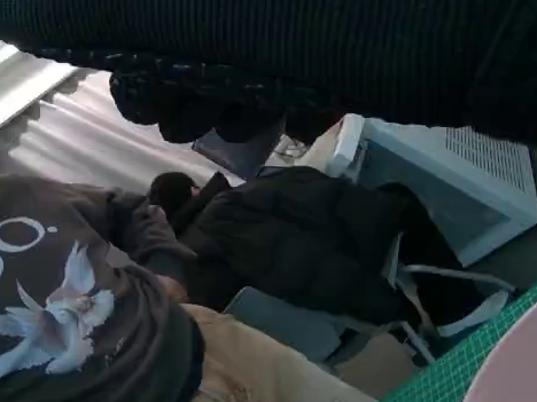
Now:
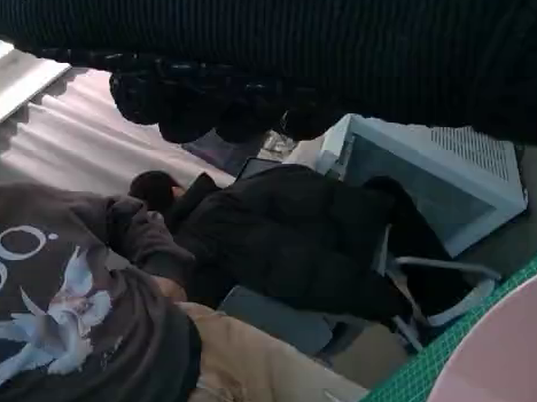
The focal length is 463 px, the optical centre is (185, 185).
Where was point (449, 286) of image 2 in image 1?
[460, 297]
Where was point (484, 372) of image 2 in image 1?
[525, 374]
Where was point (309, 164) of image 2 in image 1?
[319, 167]
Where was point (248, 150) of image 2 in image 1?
[257, 153]
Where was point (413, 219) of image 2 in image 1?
[425, 227]
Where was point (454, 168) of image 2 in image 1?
[469, 177]
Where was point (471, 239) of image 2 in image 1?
[483, 250]
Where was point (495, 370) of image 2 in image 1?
out of view
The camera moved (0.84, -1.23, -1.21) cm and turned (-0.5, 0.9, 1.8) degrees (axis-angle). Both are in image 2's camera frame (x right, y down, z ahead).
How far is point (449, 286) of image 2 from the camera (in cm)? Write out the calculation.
Same point in image 1: (460, 297)
Lens distortion: small
Corrected for the turn = (460, 297) rotated by (0.5, -0.9, -1.8) degrees = (453, 283)
Shift in x = 453 - 449 = 4 px, too small to triangulate
Depth ≈ 146.6 cm
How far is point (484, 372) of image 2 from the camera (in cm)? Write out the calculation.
Same point in image 1: (525, 374)
Lens distortion: small
Corrected for the turn = (525, 374) rotated by (0.5, -0.9, -1.8) degrees = (518, 357)
Shift in x = 518 - 484 = 34 px
Pixels from centre = 518 - 185 = 333 px
Depth = (focal length * move right - pixels from centre * move ahead) / shift = (463 * 0.84 - 333 * (-1.21)) / 34 = (388.92 - (-402.93)) / 34 = 791.85 / 34 = 23.3 cm
